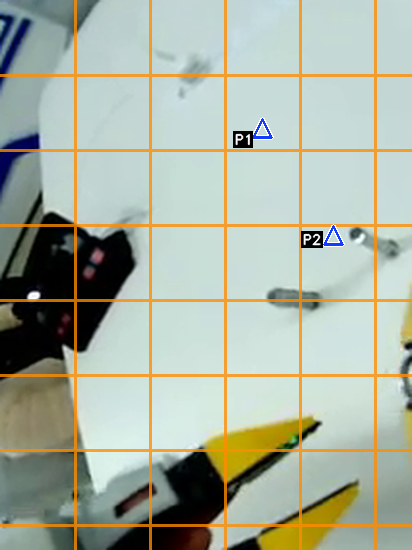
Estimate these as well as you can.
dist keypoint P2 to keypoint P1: 15cm.
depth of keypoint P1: 41cm.
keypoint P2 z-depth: 34cm.
